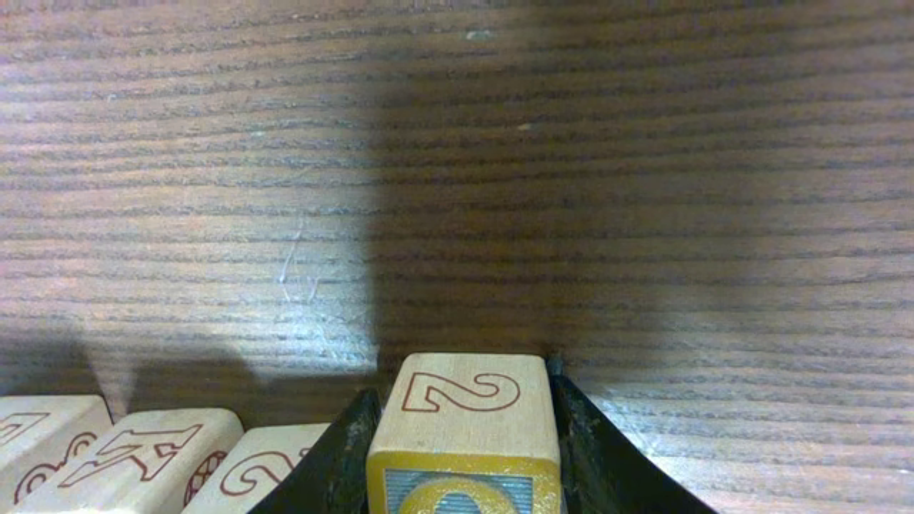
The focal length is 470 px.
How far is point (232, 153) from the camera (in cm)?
9.0
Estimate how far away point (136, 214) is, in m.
0.096
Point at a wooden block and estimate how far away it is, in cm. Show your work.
Pixel: (464, 444)
Opposite edges: (376, 434), (556, 434)
Size in pixels = 556 - 376 = 180 px
Real size ~ 3.0 cm
Depth = focal length * real size / size in pixels = 470 * 3.0 / 180 = 7.8 cm
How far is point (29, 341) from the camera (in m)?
0.108
